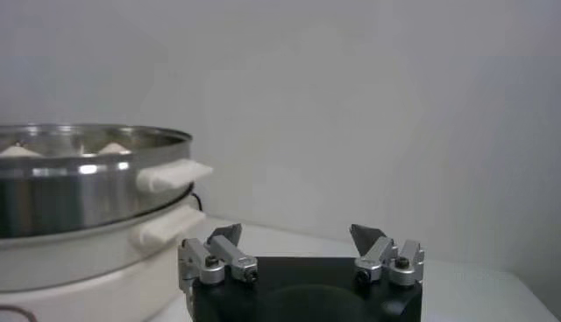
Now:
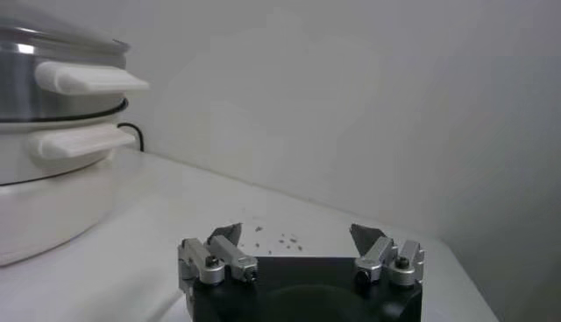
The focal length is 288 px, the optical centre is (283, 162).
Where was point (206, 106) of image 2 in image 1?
[253, 167]
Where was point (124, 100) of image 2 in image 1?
[191, 182]
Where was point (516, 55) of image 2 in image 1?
[548, 78]
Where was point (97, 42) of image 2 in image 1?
[173, 144]
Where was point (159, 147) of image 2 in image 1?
[217, 209]
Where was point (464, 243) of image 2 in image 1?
[539, 273]
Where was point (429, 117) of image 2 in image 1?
[469, 149]
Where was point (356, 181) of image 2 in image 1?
[406, 220]
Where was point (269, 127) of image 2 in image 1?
[313, 179]
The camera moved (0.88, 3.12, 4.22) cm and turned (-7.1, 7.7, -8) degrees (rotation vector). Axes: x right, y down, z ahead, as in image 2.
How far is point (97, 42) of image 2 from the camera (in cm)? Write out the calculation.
Same point in image 1: (173, 144)
Lens distortion: small
With the camera's turn undone = (173, 144) rotated by (7.1, -7.7, 8) degrees = (130, 86)
Parallax in y = 86 − 42 = 44 px
Pixels from centre = 86 − 162 = -76 px
Depth = (focal length × move down − pixels from centre × move ahead) / parallax = (288 × 3.12 − (-76) × 4.22) / 44 = (898.56 − (-320.72)) / 44 = 1219.28 / 44 = 27.7 cm
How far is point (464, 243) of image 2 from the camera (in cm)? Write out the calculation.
Same point in image 1: (539, 273)
Lens distortion: small
With the camera's turn undone = (539, 273) rotated by (7.1, -7.7, 8) degrees = (456, 252)
Parallax in y = 252 − 243 = 9 px, too small to triangulate
Depth by eye ≈ 54.4 cm
